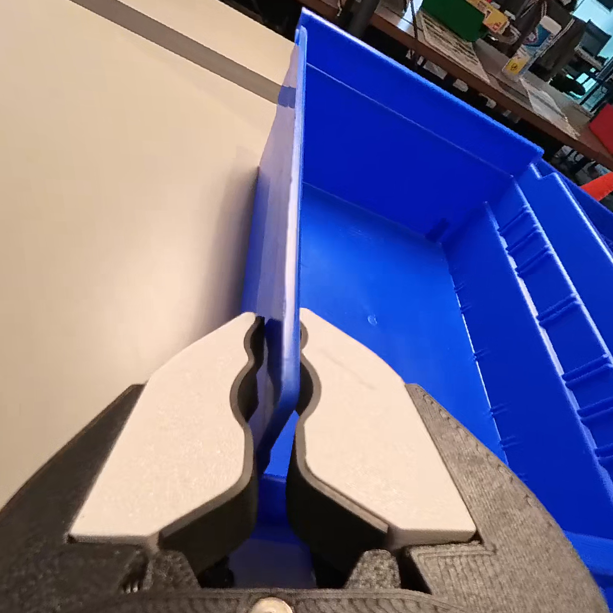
> Between the surface at (447,0) and the surface at (88,54), how far is it? [inches] Round it.
78 inches
> Out of the surface at (508,228) and the surface at (493,523), which is closer in?
the surface at (493,523)
> How far is the surface at (380,321) from where the picture was taken? [inches] Round it.
11 inches
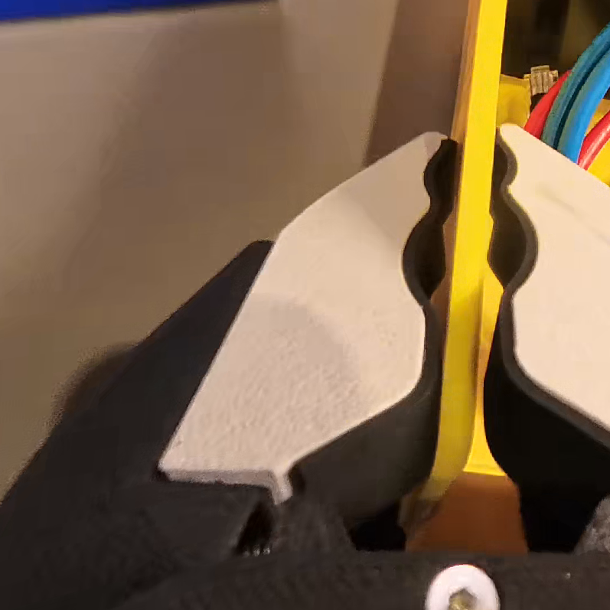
> Between the surface at (494,490) and the surface at (363,63), how far is it? [inches] Round it.
6 inches
> Out of the surface at (233,303) and the surface at (494,490), which is closer in?
the surface at (233,303)
> How far is the surface at (152,170) from where the picture was taken? [inches] Round it.
8 inches
